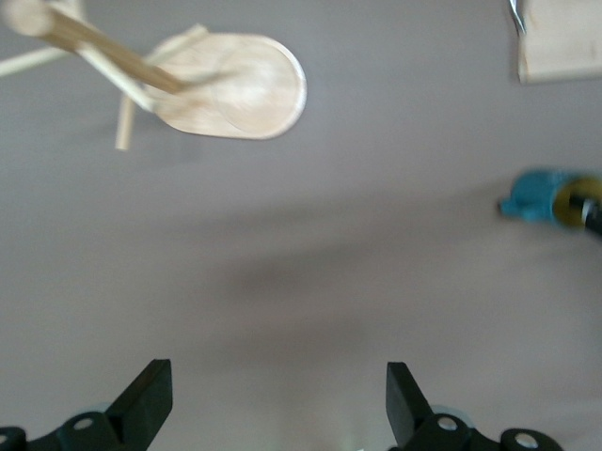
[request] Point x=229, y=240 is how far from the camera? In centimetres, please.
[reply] About 56.1 centimetres from the camera.
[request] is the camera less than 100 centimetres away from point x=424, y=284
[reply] Yes.
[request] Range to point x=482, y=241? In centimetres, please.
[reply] 58.2 centimetres, roughly.
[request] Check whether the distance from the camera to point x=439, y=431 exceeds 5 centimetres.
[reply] Yes.
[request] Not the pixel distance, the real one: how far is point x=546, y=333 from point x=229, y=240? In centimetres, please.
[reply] Estimated: 56.8 centimetres.
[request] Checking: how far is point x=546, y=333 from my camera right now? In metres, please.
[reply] Maybe 0.630 metres.
